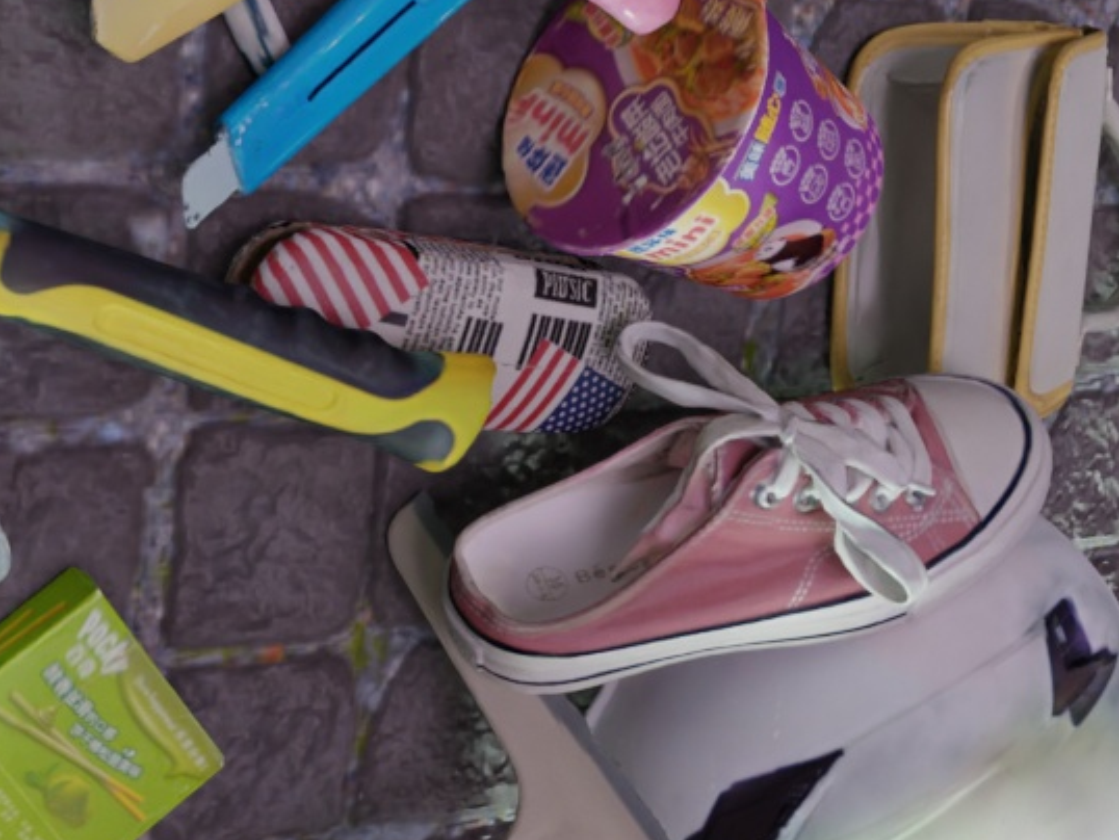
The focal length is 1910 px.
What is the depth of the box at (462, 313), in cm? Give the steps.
Edges: (227, 275), (614, 351)
Real size ≈ 13.7 cm
Apparent size = √((614 − 227)² + (351 − 275)²) = 394 px
Distance = focal length × real size ÷ apparent size = 1910 × 13.7 ÷ 394 = 66.4 cm
